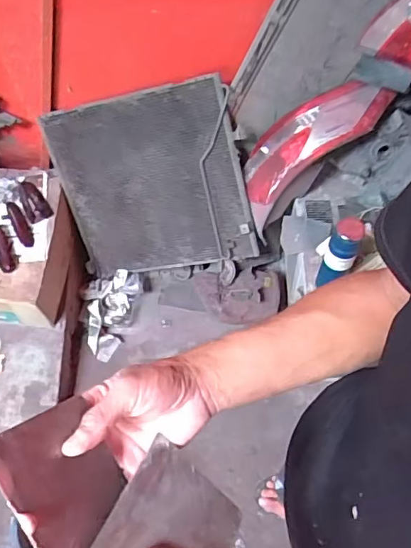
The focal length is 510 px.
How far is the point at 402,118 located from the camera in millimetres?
1061

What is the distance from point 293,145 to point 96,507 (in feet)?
2.934

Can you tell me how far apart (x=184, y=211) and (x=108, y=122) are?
11.81 inches

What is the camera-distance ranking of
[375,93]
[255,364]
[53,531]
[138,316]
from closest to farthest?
1. [53,531]
2. [255,364]
3. [375,93]
4. [138,316]

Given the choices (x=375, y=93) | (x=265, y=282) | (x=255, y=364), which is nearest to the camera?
(x=255, y=364)

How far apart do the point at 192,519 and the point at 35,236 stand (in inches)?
44.49

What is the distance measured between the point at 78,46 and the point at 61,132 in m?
0.232

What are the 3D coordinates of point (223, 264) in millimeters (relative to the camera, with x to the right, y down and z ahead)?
(52, -28, 1447)

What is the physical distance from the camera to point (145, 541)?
0.397m

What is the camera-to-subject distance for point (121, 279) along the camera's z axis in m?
1.568

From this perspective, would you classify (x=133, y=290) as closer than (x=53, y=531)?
No

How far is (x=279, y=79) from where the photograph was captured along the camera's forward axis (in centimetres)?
112.7

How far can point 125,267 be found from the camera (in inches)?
61.21

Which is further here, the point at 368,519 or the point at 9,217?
the point at 9,217

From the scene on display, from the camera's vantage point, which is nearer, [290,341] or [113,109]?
[290,341]

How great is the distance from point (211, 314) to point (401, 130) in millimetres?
745

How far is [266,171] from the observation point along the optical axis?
1210mm

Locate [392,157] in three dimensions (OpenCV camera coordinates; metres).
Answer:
(0.403, -0.252, 1.110)

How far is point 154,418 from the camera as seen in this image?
0.455 m

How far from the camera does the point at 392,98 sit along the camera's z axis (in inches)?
41.03

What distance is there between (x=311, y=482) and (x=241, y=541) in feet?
2.788

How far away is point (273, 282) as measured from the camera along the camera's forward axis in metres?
1.425

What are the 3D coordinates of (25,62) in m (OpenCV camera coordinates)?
(-0.442, -0.520, 1.272)
